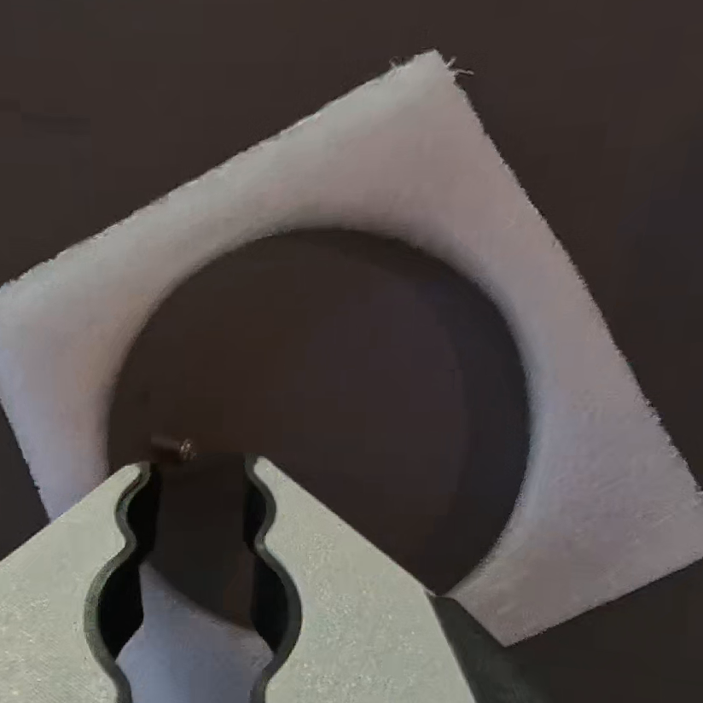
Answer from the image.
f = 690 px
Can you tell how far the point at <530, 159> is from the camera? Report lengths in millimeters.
Looks like 180 millimeters.
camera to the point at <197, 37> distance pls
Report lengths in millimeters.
187 millimeters.
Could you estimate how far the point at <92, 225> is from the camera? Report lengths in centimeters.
17.0 centimeters, roughly.
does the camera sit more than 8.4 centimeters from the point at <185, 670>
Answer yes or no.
yes
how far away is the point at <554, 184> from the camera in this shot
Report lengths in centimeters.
17.8 centimeters, roughly.
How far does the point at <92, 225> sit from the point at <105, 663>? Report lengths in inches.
About 4.8 inches.
